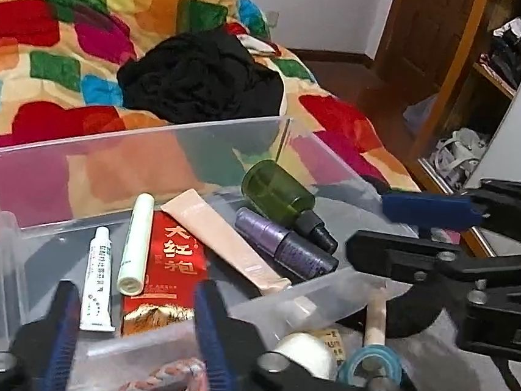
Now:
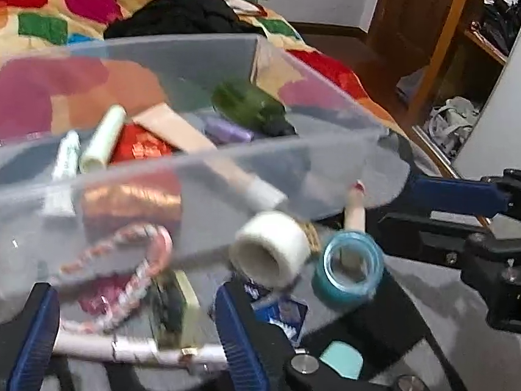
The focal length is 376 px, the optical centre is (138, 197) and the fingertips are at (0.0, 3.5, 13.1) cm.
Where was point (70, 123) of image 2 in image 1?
[95, 205]
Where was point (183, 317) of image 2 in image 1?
out of view
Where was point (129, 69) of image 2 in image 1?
[155, 148]
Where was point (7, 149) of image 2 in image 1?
[31, 236]
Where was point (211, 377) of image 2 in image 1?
out of view
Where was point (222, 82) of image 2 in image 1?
[251, 166]
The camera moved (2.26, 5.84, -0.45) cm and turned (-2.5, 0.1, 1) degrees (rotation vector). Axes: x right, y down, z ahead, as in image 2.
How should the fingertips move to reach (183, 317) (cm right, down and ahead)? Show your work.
In image 1: out of view, so can't triangulate
Depth ≈ 15.3 cm
Right of the camera ≈ 1.9 cm
Down from the camera ≈ 5.1 cm
Offset = (right, down, depth) − fingertips = (1.9, 5.1, 15.3) − (0.0, 3.5, 13.1) = (1.9, 1.6, 2.2) cm
Between the fingers? no
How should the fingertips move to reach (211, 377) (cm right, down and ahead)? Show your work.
In image 1: out of view, so can't triangulate
Depth ≈ 15.7 cm
Right of the camera ≈ 3.4 cm
Down from the camera ≈ 8.4 cm
Offset = (right, down, depth) − fingertips = (3.4, 8.4, 15.7) − (0.0, 3.5, 13.1) = (3.4, 4.9, 2.6) cm
Between the fingers? no
